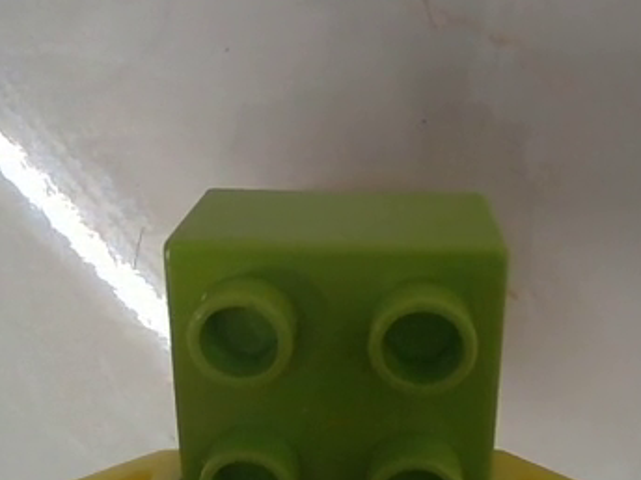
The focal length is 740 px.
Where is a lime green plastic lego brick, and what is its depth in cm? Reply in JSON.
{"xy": [338, 317], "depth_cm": 7.3}
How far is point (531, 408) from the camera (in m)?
0.132
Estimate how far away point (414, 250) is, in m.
0.070
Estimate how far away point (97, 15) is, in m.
0.115
